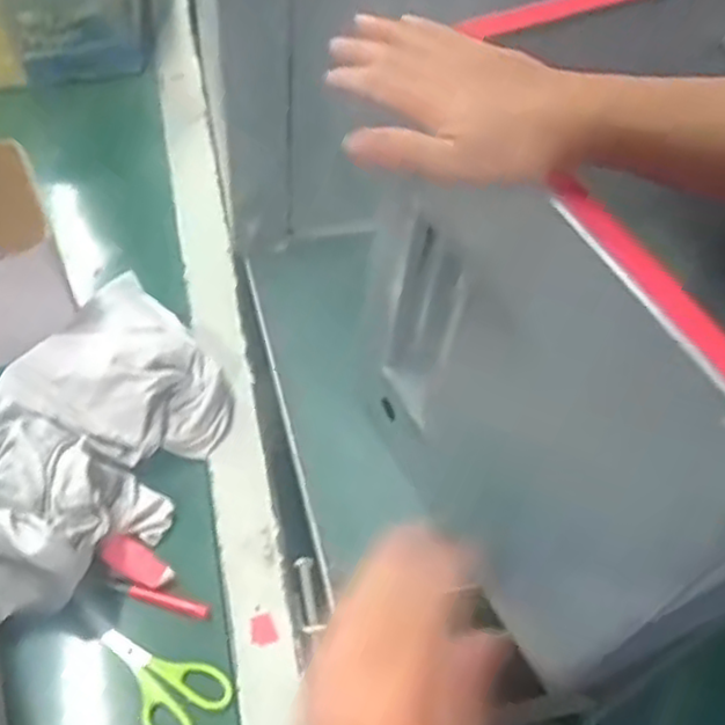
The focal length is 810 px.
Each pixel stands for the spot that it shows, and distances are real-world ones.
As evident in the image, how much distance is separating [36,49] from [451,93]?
0.664 m

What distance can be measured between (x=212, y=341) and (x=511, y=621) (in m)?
0.340

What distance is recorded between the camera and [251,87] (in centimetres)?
66.3

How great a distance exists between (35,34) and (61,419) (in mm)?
487

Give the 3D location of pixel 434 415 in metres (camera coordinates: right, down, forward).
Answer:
(0.047, 0.040, 0.553)

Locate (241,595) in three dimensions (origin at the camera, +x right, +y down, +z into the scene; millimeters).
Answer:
(-90, 171, 561)

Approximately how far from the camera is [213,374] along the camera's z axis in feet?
2.085

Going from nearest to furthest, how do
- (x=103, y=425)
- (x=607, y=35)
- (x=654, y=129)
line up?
(x=654, y=129) < (x=607, y=35) < (x=103, y=425)

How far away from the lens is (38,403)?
0.615 metres

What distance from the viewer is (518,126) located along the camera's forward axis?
0.379 metres

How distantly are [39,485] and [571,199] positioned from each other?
0.400 m

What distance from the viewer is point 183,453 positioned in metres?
0.640

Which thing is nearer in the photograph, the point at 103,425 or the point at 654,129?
the point at 654,129

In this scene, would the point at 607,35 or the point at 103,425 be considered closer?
the point at 607,35

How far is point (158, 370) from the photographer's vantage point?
63.6 cm

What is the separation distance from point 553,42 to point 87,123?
0.622 metres

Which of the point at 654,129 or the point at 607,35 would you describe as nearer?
the point at 654,129

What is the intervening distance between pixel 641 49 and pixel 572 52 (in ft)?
0.184

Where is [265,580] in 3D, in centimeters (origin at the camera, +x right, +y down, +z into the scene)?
(-7.3, 16.2, 57.0)

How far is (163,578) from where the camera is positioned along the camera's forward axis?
564 mm

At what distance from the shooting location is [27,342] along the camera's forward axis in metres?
0.673

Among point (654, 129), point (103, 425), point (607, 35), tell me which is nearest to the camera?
point (654, 129)

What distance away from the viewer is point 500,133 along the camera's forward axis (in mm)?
382
